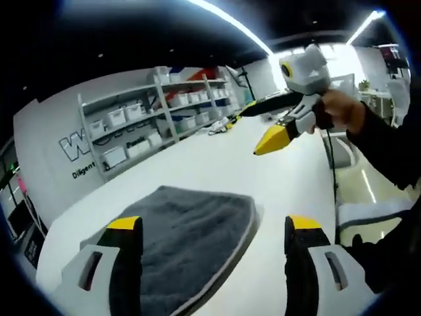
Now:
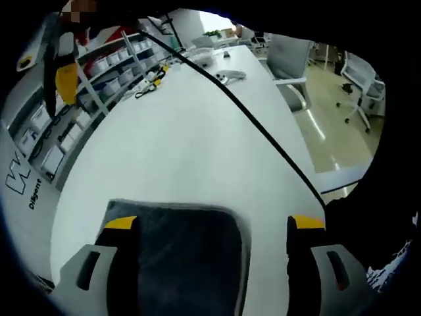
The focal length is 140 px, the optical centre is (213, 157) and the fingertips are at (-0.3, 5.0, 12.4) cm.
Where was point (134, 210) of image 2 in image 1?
[176, 192]
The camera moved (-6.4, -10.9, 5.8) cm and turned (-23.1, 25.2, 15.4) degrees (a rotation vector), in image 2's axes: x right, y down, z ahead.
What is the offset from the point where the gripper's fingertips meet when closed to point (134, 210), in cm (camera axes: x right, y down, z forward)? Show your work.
Match in image 1: (176, 192)
Lens distortion: too large to triangulate
Estimated depth: about 24.6 cm
Right of the camera: about -16.5 cm
Down from the camera: about 11.0 cm
Offset = (right, down, depth) - fingertips = (-16.5, 11.0, 24.6) - (-0.3, 5.0, 12.4) = (-16.2, 6.0, 12.2) cm
Between the fingers? no
